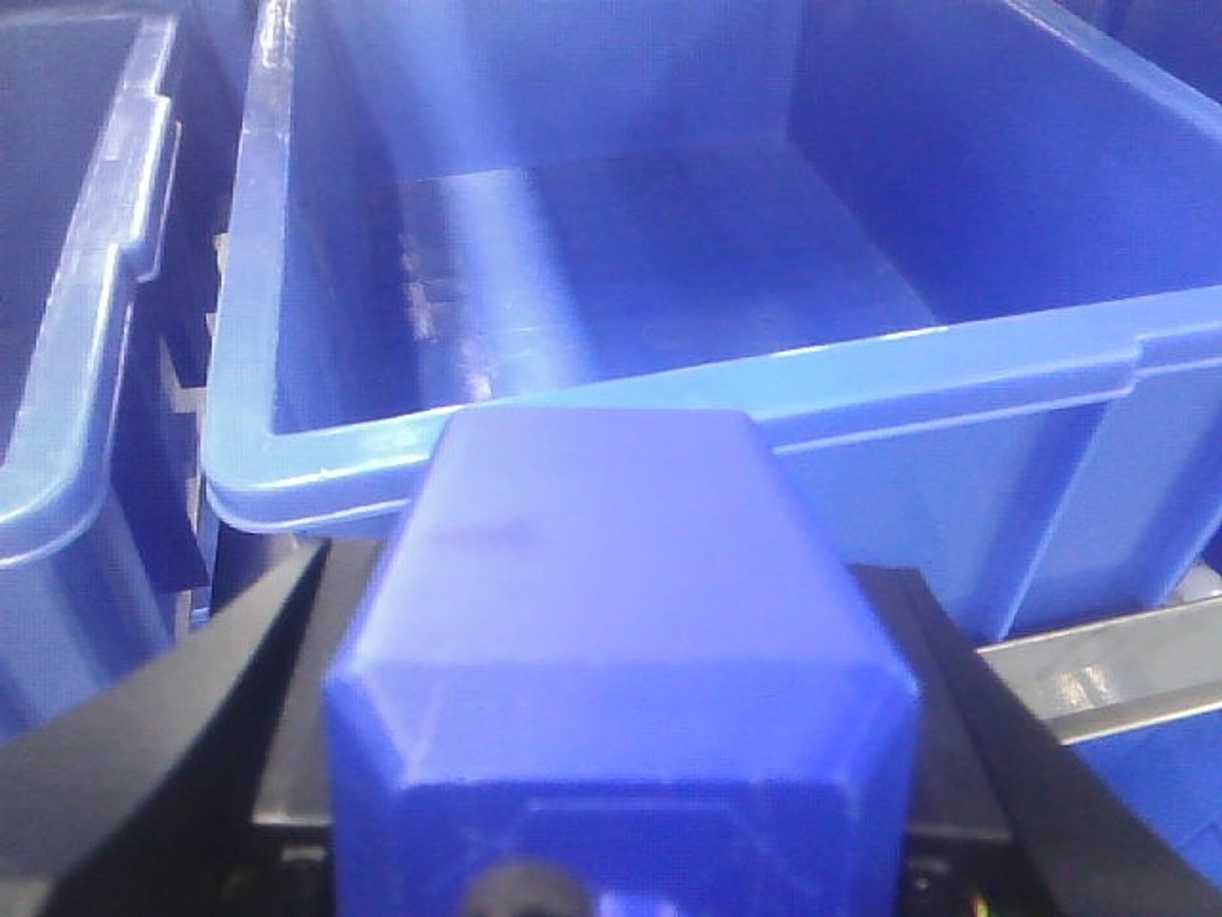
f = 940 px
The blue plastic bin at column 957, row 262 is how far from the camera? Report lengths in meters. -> ~0.501 meters.
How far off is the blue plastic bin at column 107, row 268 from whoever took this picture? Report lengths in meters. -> ~0.289 meters.
